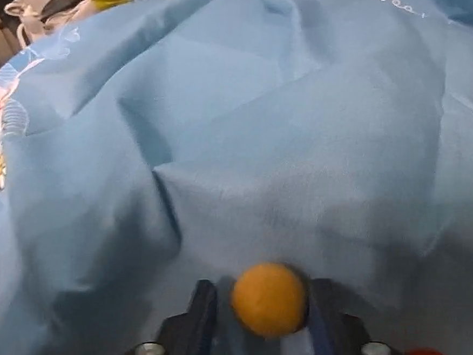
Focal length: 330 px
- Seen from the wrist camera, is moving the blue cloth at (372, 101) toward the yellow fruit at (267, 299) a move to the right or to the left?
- left
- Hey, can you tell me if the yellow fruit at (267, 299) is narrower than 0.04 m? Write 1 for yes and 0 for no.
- 1
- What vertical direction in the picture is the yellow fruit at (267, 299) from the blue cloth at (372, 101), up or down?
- down
